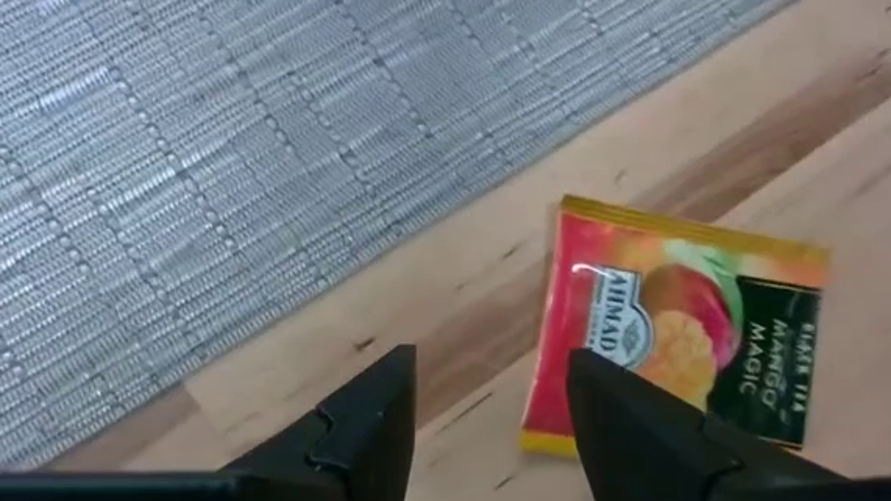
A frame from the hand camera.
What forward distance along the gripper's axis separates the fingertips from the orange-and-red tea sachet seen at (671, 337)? 0.8 in
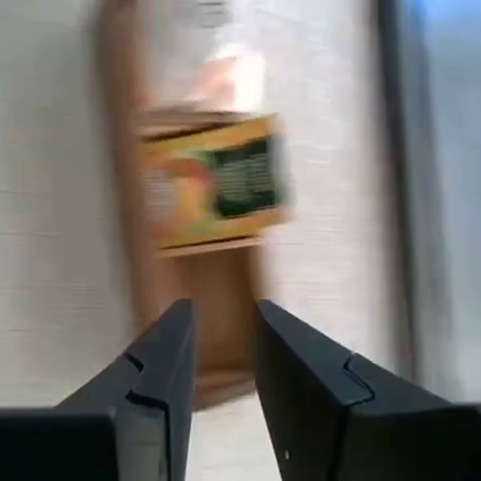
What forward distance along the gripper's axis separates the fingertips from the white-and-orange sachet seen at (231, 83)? 6.3 in
